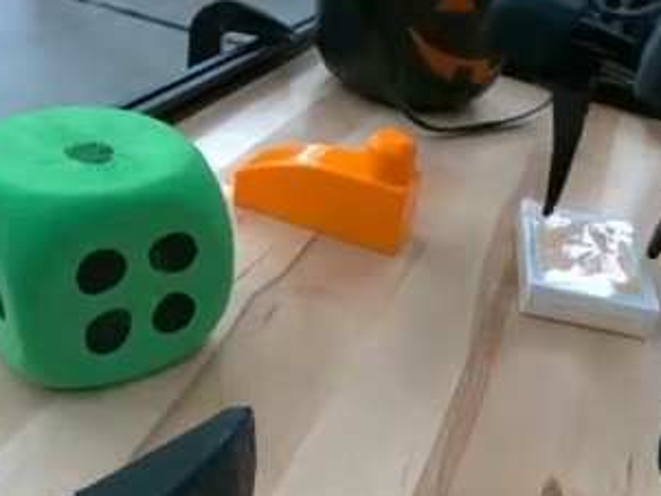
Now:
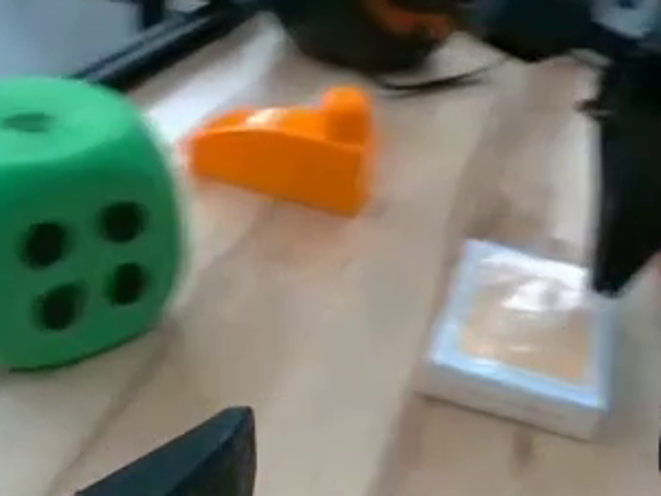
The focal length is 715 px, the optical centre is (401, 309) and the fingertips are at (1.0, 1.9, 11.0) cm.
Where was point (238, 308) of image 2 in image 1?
[277, 340]
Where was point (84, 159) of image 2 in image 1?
[143, 190]
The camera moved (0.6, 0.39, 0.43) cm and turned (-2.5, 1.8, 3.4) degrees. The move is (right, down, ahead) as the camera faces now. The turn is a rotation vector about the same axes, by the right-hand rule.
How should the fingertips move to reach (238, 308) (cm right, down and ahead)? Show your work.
Match in image 1: (277, 340)
Lens distortion: small
Corrected for the turn = (277, 340) rotated by (2.5, -1.8, -3.4) degrees = (255, 317)
Disparity in x = 255 − 238 = 17 px
Pixels from centre = 255 − 401 = -146 px
Depth = (focal length × move right − pixels from centre × move ahead) ÷ disparity = (715 × 0.6 − (-146) × 0.43) ÷ 17 = (429 − (-62.78)) ÷ 17 = 491.78 ÷ 17 = 28.9 cm
Right of the camera = (x − centre x) × depth ÷ focal length = (238 − 401) × 28.9 ÷ 715 = -6.6 cm
Down from the camera = (y − centre y) × depth ÷ focal length = (308 − 309) × 28.9 ÷ 715 = 0.0 cm
Offset = (right, down, depth) − fingertips = (-6.6, 0.0, 28.9) − (1.0, 1.9, 11.0) = (-7.6, -1.9, 17.9) cm
Would the fingertips close on that exact spot? no
